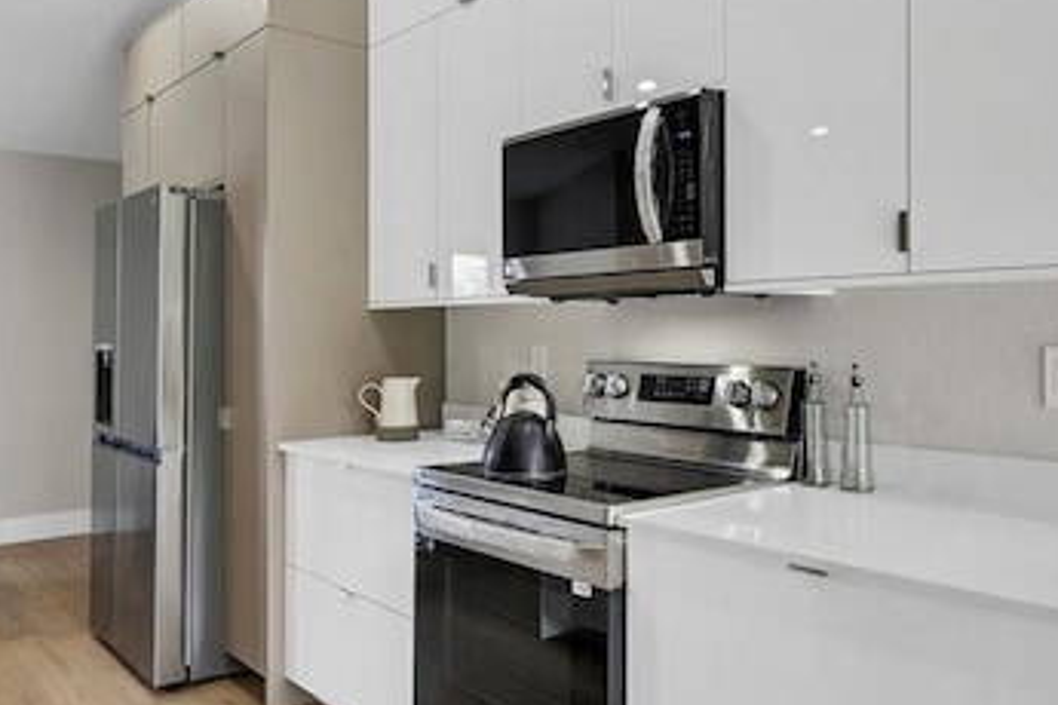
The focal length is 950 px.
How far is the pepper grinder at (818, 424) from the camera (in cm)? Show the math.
Edges: (817, 364), (816, 486)
Real size ≈ 27.9 cm
Apparent size = √((817 − 816)² + (486 − 364)²) = 122 px
Depth = focal length × real size ÷ apparent size = 950 × 27.9 ÷ 122 = 217.3 cm
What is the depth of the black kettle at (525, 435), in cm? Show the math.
Edges: (527, 372), (527, 484)
Real size ≈ 27.2 cm
Apparent size = 484 − 372 = 112 px
Depth = focal length × real size ÷ apparent size = 950 × 27.2 ÷ 112 = 230.7 cm
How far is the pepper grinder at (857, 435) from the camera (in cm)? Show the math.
Edges: (857, 363), (856, 492)
Real size ≈ 28.5 cm
Apparent size = √((857 − 856)² + (492 − 363)²) = 129 px
Depth = focal length × real size ÷ apparent size = 950 × 28.5 ÷ 129 = 209.9 cm
